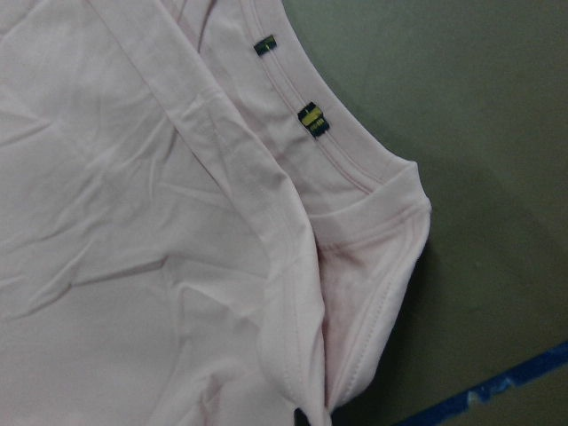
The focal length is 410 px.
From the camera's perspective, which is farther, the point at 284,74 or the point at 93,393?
the point at 93,393

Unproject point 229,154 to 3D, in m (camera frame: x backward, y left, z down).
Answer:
(-0.236, 0.032, -0.033)

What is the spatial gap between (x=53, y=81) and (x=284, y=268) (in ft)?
0.652

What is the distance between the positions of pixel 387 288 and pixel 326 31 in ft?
0.477

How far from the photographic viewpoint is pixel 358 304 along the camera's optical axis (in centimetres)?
20.6

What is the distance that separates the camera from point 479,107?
21.5cm

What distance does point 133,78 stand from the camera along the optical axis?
259 millimetres

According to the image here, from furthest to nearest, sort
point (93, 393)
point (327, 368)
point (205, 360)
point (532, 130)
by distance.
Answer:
point (93, 393) → point (205, 360) → point (532, 130) → point (327, 368)

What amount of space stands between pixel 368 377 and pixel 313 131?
0.425 ft

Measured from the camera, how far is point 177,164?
0.254m

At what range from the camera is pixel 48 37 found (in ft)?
0.889

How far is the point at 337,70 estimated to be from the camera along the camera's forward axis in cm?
23.1

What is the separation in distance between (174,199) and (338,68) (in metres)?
0.125

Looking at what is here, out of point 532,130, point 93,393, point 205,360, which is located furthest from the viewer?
point 93,393

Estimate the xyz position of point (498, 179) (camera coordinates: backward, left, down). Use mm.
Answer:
(-213, -111, -17)

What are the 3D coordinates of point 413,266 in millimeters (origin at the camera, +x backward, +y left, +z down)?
(-204, -63, 27)

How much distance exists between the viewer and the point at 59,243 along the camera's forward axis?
0.898 feet

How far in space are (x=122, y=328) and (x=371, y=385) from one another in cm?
15.9

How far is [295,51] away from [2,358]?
0.293 metres

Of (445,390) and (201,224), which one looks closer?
(445,390)

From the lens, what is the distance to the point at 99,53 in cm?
26.3

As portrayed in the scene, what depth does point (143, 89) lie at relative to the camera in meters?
0.258
